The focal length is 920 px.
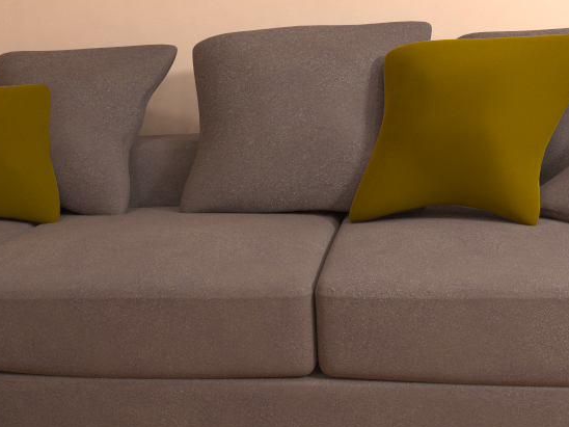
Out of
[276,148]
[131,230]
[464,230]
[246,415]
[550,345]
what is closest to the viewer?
[550,345]

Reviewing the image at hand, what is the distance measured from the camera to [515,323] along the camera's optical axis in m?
2.07

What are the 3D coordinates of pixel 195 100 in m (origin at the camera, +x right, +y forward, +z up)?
(-0.34, 3.56, 0.44)

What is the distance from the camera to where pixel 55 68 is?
3.19 meters

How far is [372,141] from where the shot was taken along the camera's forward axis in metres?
2.77

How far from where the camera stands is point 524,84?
247 cm

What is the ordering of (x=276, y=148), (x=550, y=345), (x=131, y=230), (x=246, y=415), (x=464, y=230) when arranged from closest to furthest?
1. (x=550, y=345)
2. (x=246, y=415)
3. (x=464, y=230)
4. (x=131, y=230)
5. (x=276, y=148)

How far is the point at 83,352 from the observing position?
88.0 inches

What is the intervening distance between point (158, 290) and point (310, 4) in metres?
1.61

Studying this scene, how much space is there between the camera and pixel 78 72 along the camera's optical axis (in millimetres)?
3147

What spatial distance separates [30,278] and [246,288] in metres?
0.56

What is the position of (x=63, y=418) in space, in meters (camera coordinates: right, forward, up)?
(-0.56, 2.29, -0.52)

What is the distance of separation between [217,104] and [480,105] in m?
0.86

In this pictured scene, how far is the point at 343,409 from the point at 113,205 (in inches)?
46.3

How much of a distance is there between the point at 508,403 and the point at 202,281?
75 centimetres

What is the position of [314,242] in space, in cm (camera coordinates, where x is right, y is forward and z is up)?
(8, 246, -8)

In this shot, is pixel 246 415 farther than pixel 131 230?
No

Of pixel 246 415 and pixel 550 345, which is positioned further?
pixel 246 415

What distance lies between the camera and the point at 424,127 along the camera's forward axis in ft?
8.37

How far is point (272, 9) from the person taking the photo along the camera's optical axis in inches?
136

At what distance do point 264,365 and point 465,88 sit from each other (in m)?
0.93

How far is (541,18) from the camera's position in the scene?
3323mm

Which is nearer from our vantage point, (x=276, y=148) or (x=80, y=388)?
(x=80, y=388)
